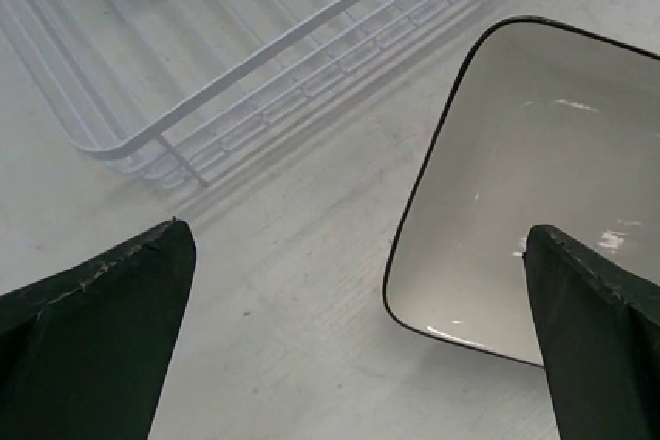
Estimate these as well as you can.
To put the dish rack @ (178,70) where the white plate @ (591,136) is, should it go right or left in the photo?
right

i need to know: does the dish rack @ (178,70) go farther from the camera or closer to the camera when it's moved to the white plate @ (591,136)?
closer

